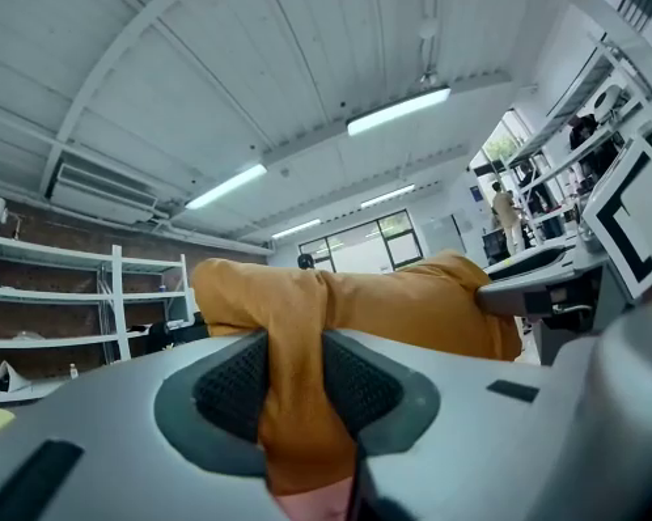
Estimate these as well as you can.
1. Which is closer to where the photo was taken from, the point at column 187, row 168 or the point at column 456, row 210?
the point at column 187, row 168
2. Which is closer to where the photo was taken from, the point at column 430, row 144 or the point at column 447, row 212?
the point at column 430, row 144
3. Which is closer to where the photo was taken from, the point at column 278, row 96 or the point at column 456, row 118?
the point at column 278, row 96
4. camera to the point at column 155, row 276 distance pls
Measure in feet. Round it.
8 feet
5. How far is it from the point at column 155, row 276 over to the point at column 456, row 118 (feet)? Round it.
17 feet
